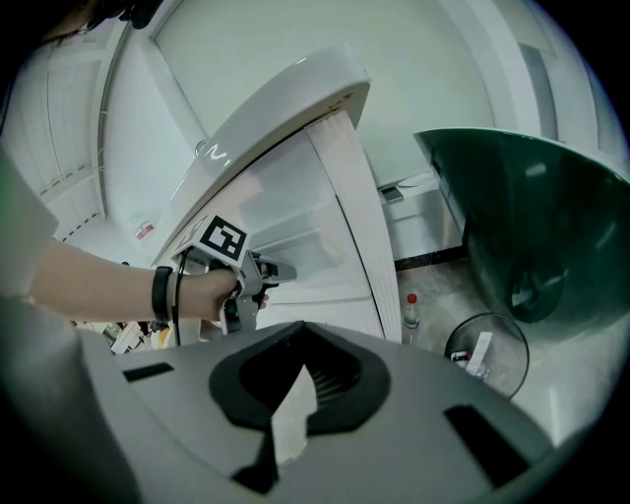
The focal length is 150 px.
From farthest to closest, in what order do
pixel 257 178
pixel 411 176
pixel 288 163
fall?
1. pixel 411 176
2. pixel 257 178
3. pixel 288 163

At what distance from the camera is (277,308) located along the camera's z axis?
0.409 metres

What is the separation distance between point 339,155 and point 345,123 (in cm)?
3.4

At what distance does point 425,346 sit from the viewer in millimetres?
445

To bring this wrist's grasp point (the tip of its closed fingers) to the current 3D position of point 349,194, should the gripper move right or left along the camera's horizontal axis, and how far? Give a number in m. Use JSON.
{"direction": "right", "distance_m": 0.055}

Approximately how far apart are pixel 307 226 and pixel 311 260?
66mm

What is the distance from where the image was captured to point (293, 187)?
183mm

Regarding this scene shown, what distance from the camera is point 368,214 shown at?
182 mm

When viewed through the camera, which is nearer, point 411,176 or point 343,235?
point 343,235

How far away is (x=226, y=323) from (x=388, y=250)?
24.1cm

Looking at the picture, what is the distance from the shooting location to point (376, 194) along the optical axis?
164 mm

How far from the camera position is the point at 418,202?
51.1cm

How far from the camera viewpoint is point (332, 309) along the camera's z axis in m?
0.343

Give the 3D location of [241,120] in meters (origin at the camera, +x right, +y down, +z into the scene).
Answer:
(-0.067, -0.128, 0.109)

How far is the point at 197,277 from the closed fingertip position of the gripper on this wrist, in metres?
0.136

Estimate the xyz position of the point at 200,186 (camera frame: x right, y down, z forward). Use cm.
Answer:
(-15.1, -9.0, 16.7)

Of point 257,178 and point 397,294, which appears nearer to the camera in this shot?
point 257,178

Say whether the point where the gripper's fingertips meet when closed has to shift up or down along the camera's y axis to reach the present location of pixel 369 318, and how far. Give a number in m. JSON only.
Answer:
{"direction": "down", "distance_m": 0.111}

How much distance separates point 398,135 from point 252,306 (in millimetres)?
804

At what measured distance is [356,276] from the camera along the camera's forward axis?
256 mm

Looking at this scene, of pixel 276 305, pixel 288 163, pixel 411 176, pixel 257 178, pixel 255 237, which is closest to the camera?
pixel 288 163

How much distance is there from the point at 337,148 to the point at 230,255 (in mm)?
174

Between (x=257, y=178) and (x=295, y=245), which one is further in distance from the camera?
(x=295, y=245)

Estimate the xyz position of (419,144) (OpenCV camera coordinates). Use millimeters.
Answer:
(244, -241, 243)

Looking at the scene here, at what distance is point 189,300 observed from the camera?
13.8 cm

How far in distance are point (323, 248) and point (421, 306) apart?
2.091ft

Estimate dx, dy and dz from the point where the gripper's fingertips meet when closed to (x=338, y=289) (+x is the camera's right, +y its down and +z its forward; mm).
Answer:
(63, 23, 186)
